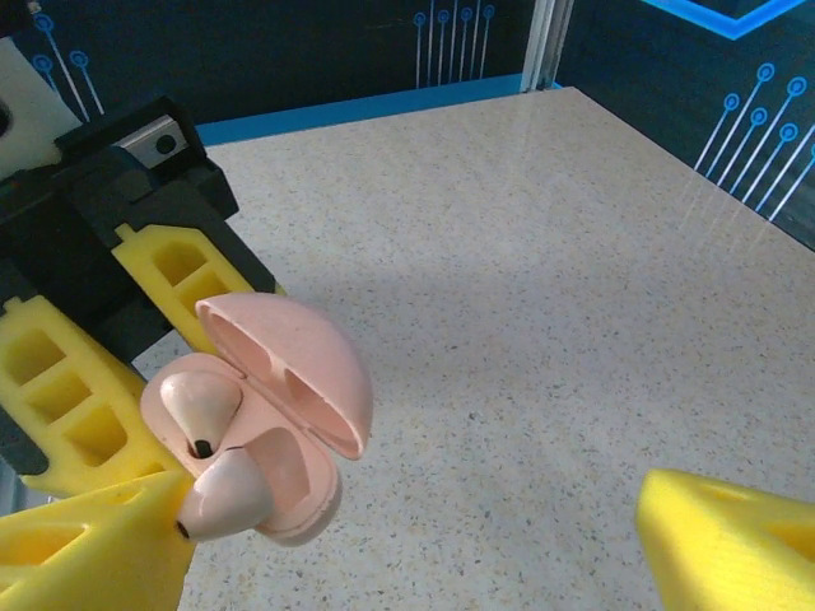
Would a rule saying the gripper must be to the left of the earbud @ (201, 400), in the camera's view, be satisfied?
no

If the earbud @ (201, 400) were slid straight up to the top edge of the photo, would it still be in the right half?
no

